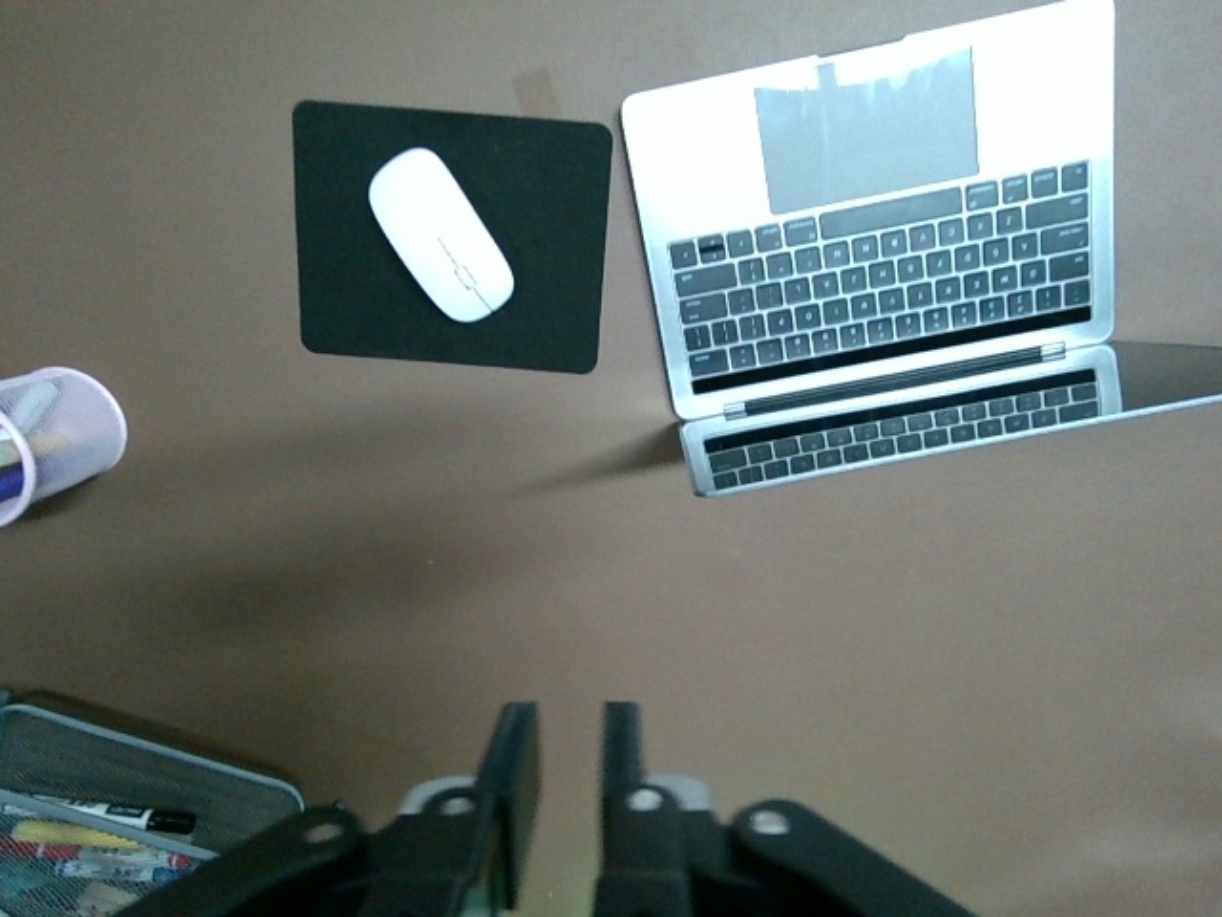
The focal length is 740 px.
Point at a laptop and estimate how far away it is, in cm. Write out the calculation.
Location: (875, 224)
Endpoints: (654, 296), (1111, 203)
Span in pixels = √((1111 - 654)² + (296 - 203)²) = 466 px
Real span ≈ 30.1 cm
Distance from the camera = focal length × real span / span in pixels = 740 × 30.1 / 466 = 47.8 cm
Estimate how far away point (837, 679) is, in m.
0.580
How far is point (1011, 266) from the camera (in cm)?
48.6
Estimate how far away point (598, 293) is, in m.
0.499
